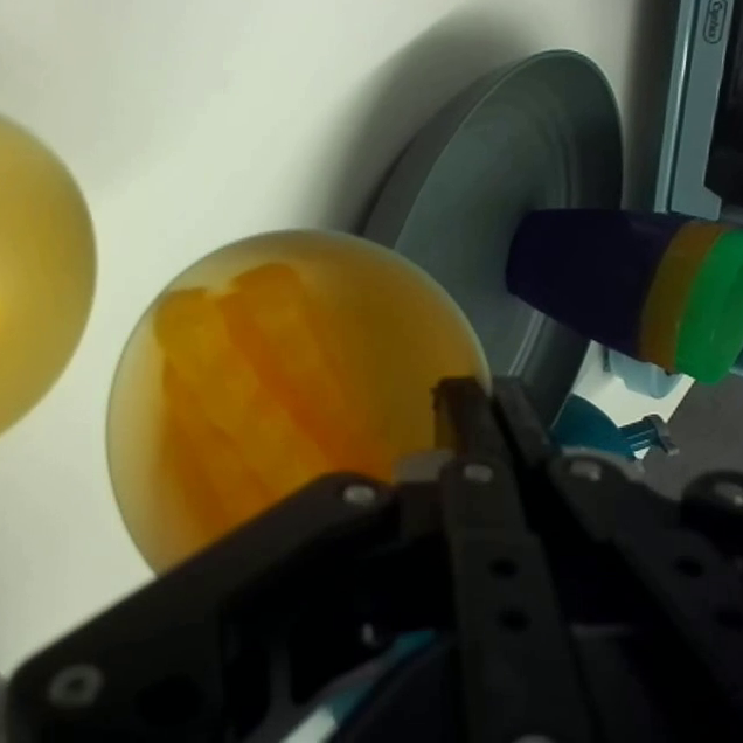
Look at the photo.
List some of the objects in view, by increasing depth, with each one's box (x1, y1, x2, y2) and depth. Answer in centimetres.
orange plastic piece: [154, 264, 393, 526], 16.1 cm
pale yellow bowl: [106, 230, 489, 572], 16.8 cm
dark gray round object: [364, 51, 623, 419], 44.7 cm

